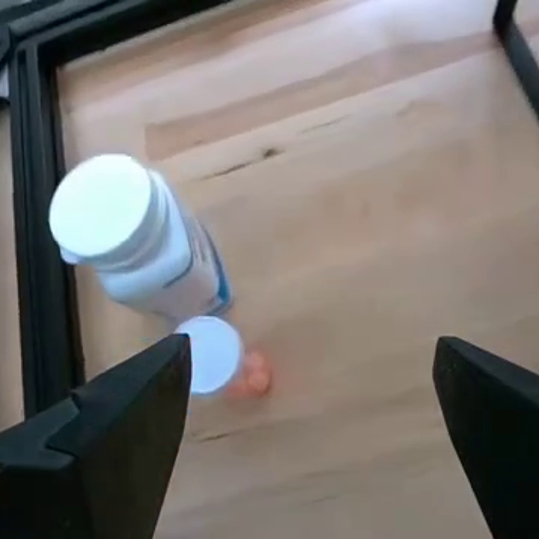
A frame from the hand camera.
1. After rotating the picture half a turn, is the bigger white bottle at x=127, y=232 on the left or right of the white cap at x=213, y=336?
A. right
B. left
A
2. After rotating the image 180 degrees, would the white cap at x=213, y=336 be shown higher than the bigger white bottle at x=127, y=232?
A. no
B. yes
B
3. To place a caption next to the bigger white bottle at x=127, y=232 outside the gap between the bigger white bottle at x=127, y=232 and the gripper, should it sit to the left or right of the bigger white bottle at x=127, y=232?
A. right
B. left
B
